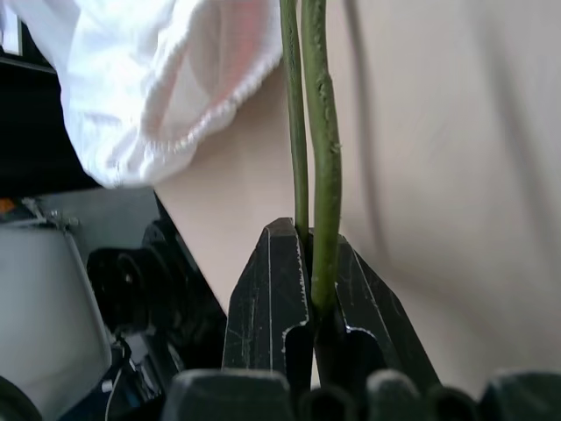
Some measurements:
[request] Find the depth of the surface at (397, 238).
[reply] About 10.5 centimetres from the camera.
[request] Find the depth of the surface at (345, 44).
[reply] About 10.8 centimetres from the camera.
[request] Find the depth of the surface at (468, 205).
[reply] About 9.0 centimetres from the camera.
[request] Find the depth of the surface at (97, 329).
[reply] About 28.8 centimetres from the camera.
